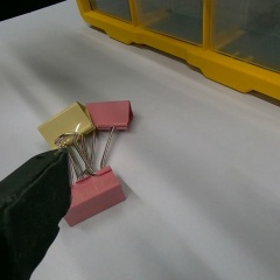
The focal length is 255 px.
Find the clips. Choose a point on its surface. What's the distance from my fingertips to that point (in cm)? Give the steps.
Where the fingertips would meet: pixel (176, 154), depth: about 11.2 cm
Clips: pixel (95, 194), depth: about 16.6 cm
Forward = object depth - fingertip depth = 16.6 - 11.2 = 5.4 cm
Right of the fingertips: about -4.9 cm
Down from the fingertips: about 2.9 cm
Straight-line distance = sqrt(forward^2 + right^2 + down^2) = sqrt(5.4^2 + (-4.9)^2 + 2.9^2) = 7.8 cm
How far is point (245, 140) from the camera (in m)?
0.20
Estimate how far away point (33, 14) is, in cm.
52.6
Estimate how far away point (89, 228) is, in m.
0.17
